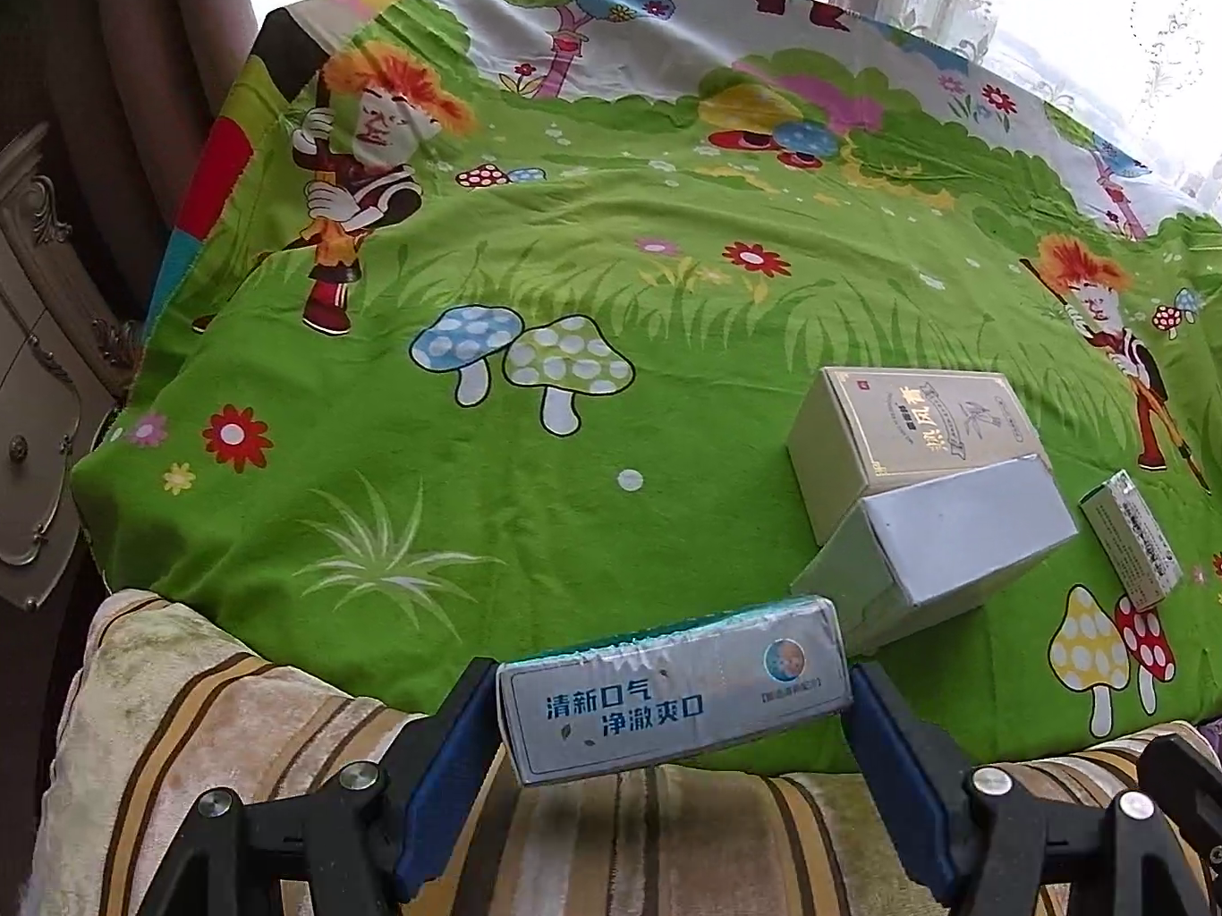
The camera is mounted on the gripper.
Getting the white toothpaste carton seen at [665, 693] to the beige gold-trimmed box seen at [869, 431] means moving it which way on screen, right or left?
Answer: right
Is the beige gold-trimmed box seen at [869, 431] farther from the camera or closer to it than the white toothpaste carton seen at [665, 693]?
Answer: farther
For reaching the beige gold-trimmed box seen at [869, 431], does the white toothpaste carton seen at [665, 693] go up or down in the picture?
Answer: up
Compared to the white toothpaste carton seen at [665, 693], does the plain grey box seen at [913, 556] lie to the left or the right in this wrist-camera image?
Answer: right
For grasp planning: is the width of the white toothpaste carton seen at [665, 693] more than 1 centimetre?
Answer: Yes
